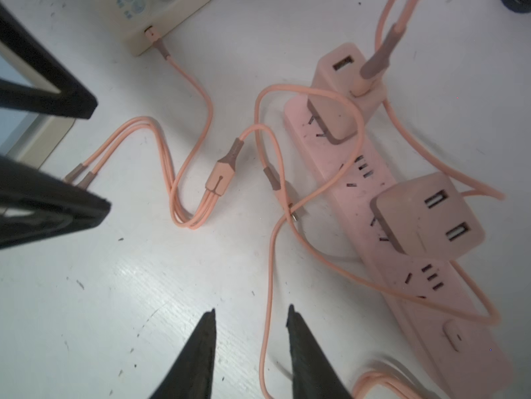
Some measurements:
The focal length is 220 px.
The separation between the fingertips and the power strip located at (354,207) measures 4 in.
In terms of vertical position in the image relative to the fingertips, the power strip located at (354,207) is further up.
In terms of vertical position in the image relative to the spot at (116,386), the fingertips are further up.
